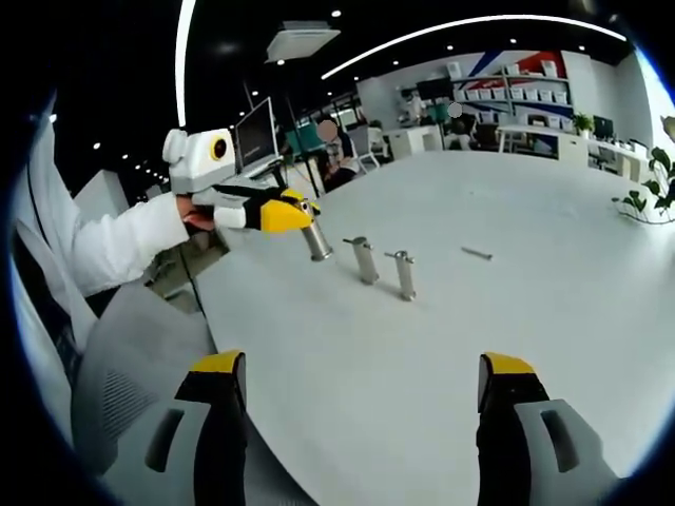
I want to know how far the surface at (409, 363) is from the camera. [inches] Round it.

7

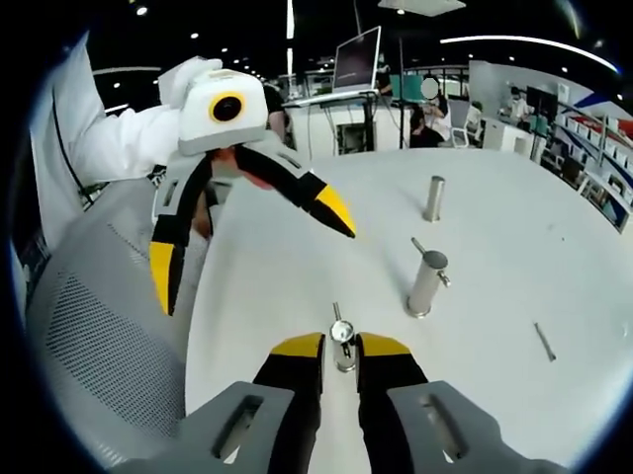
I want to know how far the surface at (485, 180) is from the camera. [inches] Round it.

15

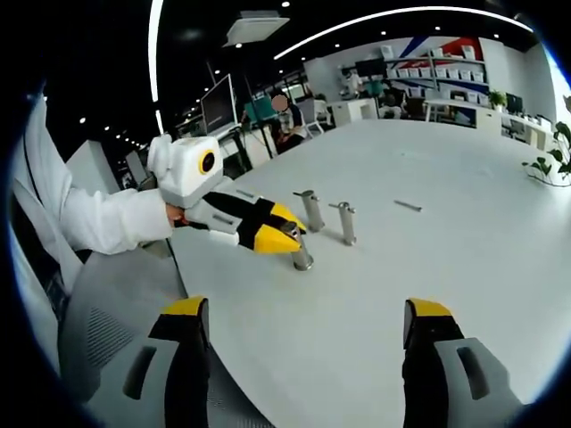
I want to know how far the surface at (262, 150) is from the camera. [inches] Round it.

86

